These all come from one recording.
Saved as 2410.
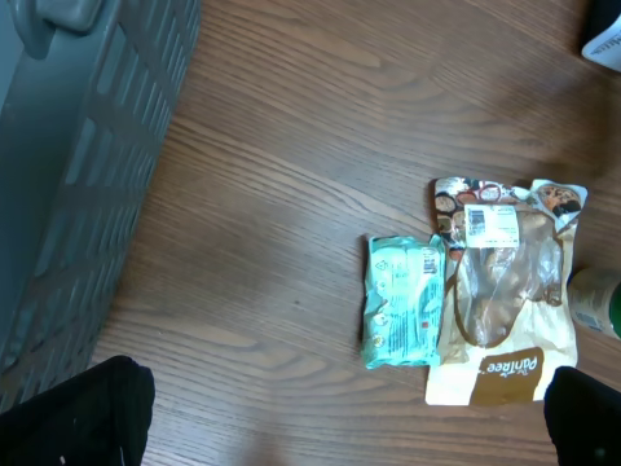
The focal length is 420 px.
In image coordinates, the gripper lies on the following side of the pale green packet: left.
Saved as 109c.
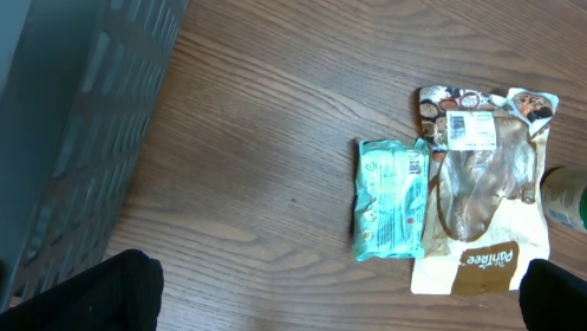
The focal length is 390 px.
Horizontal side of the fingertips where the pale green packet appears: right
